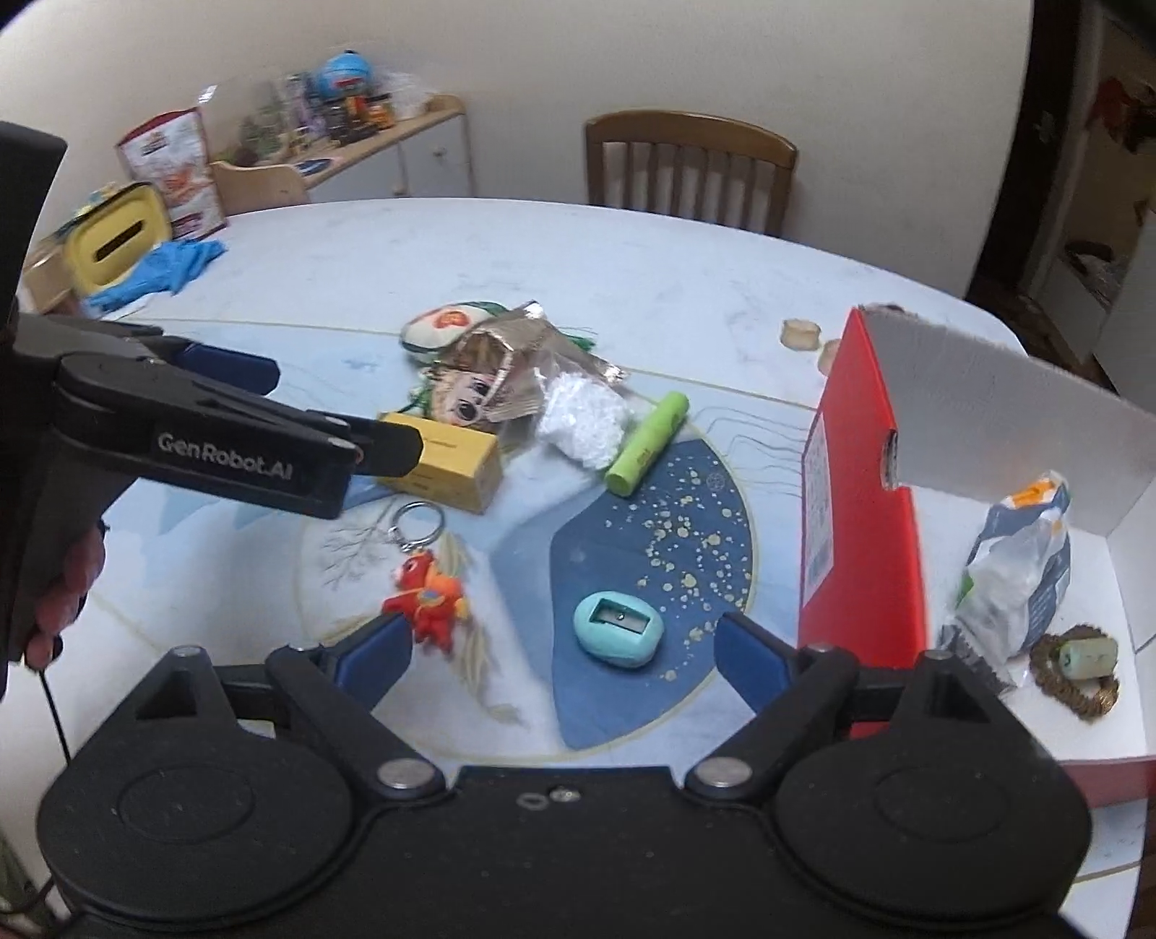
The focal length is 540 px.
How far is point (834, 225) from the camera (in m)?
0.986
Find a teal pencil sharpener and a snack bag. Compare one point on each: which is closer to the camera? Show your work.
Teal pencil sharpener: pixel (618, 629), depth ≈ 21.5 cm
Snack bag: pixel (1019, 571), depth ≈ 17.9 cm
Compare the depths: 17.9 < 21.5
Closer to the camera: snack bag
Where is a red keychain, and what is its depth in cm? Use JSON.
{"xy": [427, 596], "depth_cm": 22.9}
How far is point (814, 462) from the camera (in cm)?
25.8
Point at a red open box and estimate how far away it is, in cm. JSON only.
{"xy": [868, 506], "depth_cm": 17.1}
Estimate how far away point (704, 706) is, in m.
0.206
